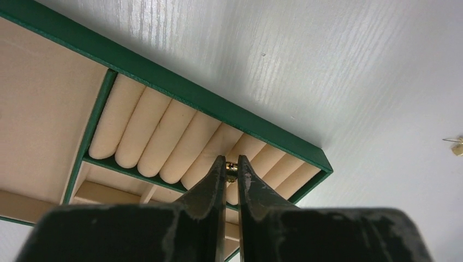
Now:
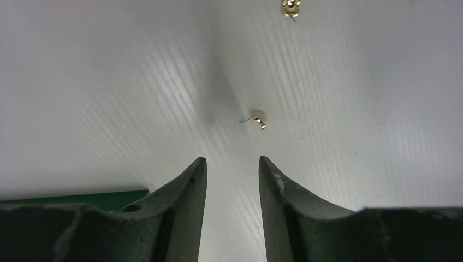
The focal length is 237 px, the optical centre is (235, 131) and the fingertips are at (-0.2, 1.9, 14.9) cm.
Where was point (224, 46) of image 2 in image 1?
out of view
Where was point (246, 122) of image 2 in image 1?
[448, 142]
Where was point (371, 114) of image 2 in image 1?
out of view
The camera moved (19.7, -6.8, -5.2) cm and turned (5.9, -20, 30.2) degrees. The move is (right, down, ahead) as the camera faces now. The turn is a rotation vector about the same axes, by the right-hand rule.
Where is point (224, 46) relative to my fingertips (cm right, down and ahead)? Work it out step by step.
Match in image 1: out of view, so can't triangulate
Estimated depth ≈ 14.4 cm
Right of the camera = (x − centre x) × depth / focal length = (224 − 235) × 14.4 / 237 = -0.7 cm
Down from the camera = (y − centre y) × depth / focal length = (46 − 131) × 14.4 / 237 = -5.2 cm
From the fingertips = (right, down, depth) − fingertips = (-0.7, -5.2, 14.4) − (-0.2, 1.9, 14.9) = (-0.5, -7.1, -0.5) cm
Would the fingertips close on that exact spot? no
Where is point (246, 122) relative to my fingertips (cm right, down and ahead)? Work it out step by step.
Match in image 1: (448, 142)
Lens distortion: small
Corrected for the turn = (448, 142) rotated by (-5.9, 20, -30.2) degrees = (631, -17)
Disparity in x = 631 − 246 = 385 px
Pixels from centre = 631 − 235 = 396 px
Depth = (focal length × move right − pixels from centre × move ahead) / disparity = (237 × 19.7 − 396 × (-5.2)) / 385 = (4668.9 − (-2059.2)) / 385 = 6728.1 / 385 = 17.5 cm
Right of the camera = (x − centre x) × depth / focal length = (246 − 235) × 17.5 / 237 = 0.8 cm
Down from the camera = (y − centre y) × depth / focal length = (122 − 131) × 17.5 / 237 = -0.7 cm
From the fingertips = (right, down, depth) − fingertips = (0.8, -0.7, 17.5) − (-0.2, 1.9, 14.9) = (1.0, -2.6, 2.6) cm
Would the fingertips close on that exact spot? no
